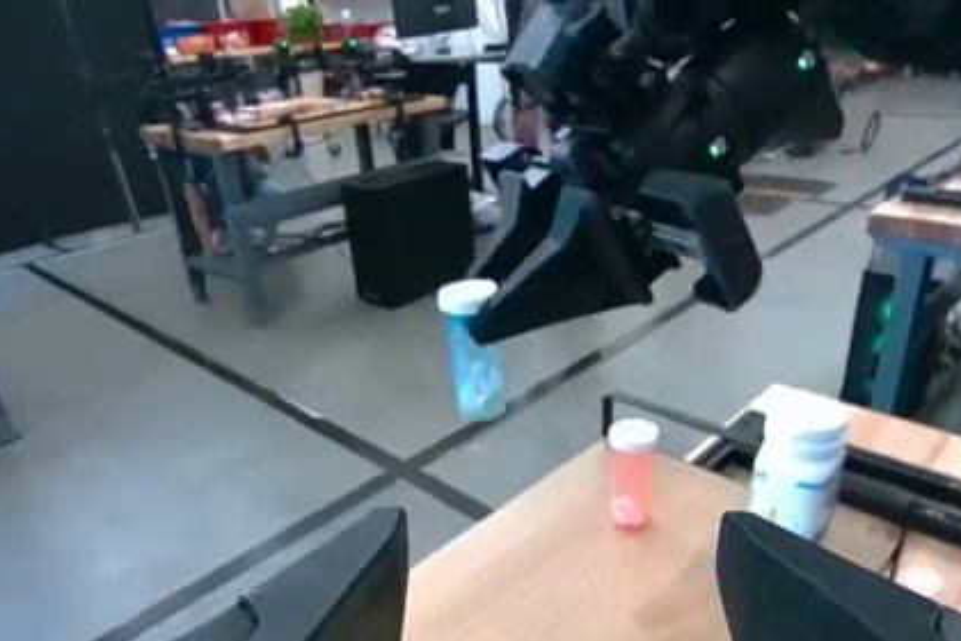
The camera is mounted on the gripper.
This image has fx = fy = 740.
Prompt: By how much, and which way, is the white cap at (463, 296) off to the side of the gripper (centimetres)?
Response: 3.1 centimetres left

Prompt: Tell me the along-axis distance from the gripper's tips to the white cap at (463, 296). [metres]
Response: roughly 0.213 metres

